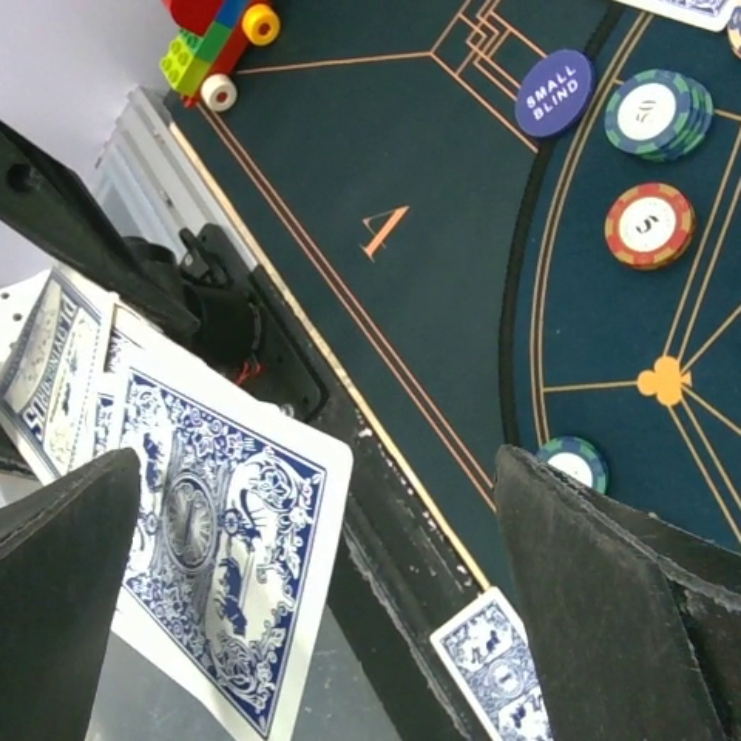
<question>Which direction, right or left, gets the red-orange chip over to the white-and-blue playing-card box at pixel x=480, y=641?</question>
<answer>left</answer>
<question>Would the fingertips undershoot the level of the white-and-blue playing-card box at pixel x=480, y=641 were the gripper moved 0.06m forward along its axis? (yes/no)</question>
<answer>Yes</answer>
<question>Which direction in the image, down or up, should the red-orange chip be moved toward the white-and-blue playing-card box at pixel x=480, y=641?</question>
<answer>down</answer>
